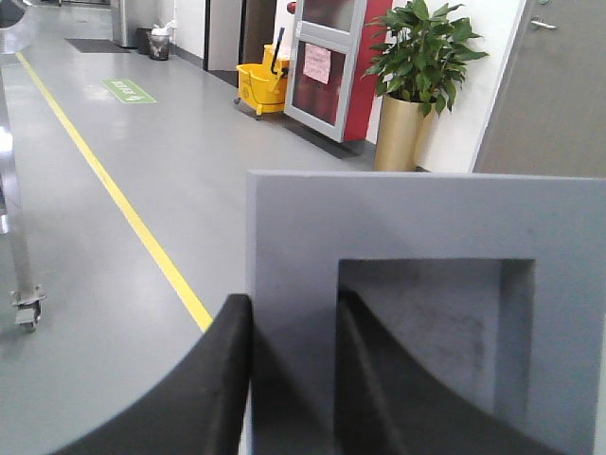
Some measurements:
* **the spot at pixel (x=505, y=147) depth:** 245.8 centimetres
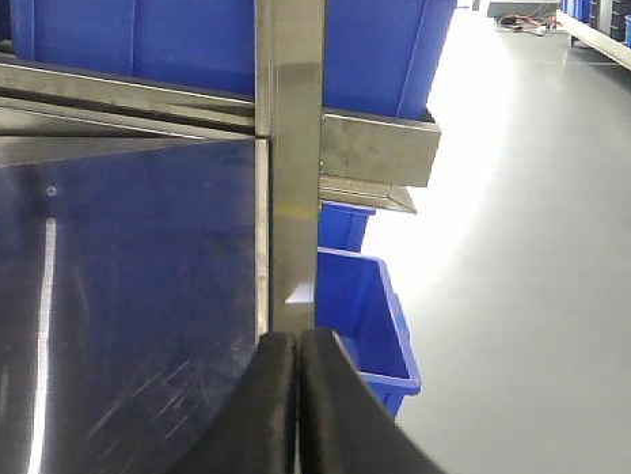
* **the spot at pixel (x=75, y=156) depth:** 59.5 centimetres
